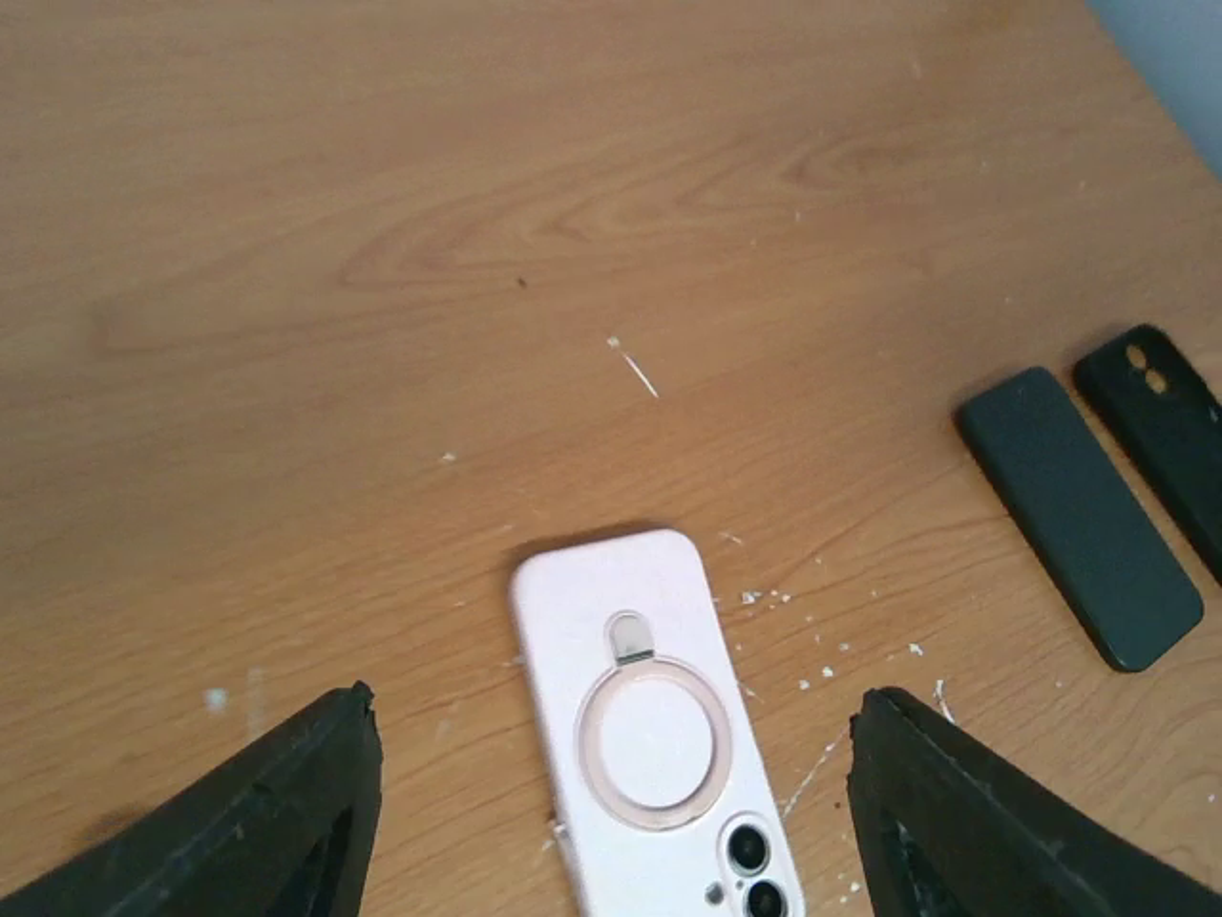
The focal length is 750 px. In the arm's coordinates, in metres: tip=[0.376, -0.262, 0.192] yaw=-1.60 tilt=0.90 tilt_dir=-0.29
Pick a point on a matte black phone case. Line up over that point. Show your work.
Matte black phone case: at (1100, 549)
Where the gripper would land: (454, 772)
Error right in the image ≈ 0.294 m
Error up in the image ≈ 0.102 m
Image right, in the arm's axes = (cos(yaw), sin(yaw)) = (cos(-1.60), sin(-1.60)) = (-0.029, -1.000)
Image up, in the arm's axes = (-sin(yaw), cos(yaw)) = (1.000, -0.029)
Move = error right × image right + error up × image up = 0.294 × (-0.029, -1.000) + 0.102 × (1.000, -0.029) = (0.093, -0.297) m
New position = tip + move = (0.376, -0.262) + (0.093, -0.297) = (0.469, -0.559) m
Distance to move = √(0.093² + (-0.297)²) = 0.311 m
Lined up to begin with (within 0.02 m)? 0.311 ≥ 0.02, so no
